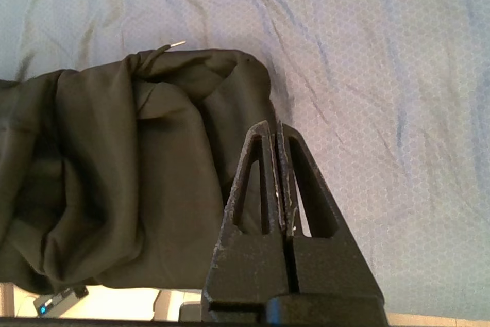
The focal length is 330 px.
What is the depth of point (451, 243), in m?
0.32
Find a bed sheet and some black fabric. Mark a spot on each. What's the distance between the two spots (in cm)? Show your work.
Bed sheet: pixel (413, 46), depth: about 33.4 cm
Black fabric: pixel (74, 162), depth: about 39.8 cm
Gap in the image plane: about 39.5 cm
Depth gap = 39.8 - 33.4 = 6.4 cm
Total distance = sqrt(gap in the image plane^2 + depth gap^2) = sqrt(39.5^2 + 6.4^2) = 40.0 cm
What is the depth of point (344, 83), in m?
0.36
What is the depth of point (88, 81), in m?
0.39
